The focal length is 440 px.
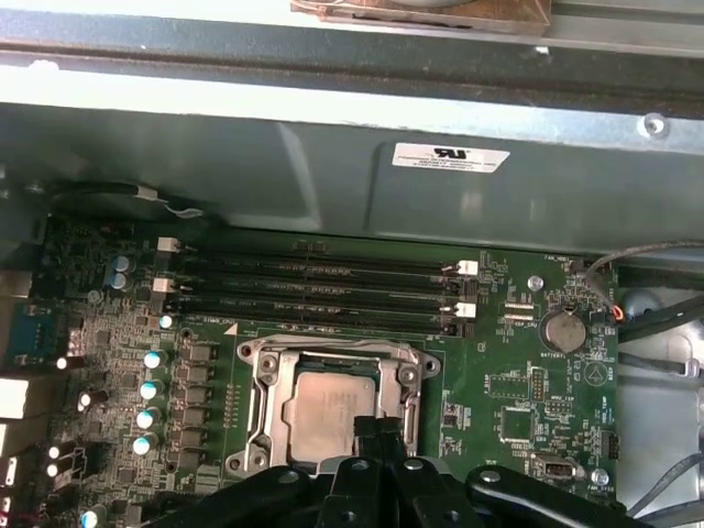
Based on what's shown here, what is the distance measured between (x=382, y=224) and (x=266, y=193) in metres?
0.058

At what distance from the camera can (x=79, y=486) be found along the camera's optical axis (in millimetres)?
214

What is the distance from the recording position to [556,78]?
0.265ft

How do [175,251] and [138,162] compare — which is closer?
[138,162]

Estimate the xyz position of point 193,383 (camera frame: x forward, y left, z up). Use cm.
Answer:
(21.9, 7.9, -5.8)

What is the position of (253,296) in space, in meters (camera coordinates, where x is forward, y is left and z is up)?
(0.225, 0.049, -0.014)

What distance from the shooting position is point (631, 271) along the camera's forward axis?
0.788 ft

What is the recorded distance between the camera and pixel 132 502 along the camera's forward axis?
21.3 cm

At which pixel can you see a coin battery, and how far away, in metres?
[563,328], 0.218 metres

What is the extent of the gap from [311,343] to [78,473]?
4.98 inches

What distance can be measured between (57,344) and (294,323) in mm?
122

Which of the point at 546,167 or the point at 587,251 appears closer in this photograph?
the point at 546,167

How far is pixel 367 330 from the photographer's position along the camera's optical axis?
0.731ft

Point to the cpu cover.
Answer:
(266, 399)

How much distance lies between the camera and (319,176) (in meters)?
0.144

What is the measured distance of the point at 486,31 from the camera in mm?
267

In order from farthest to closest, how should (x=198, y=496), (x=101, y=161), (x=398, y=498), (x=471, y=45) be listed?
(x=198, y=496) > (x=101, y=161) > (x=398, y=498) > (x=471, y=45)

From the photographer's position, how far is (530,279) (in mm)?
225

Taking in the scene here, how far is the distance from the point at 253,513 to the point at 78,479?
0.168m
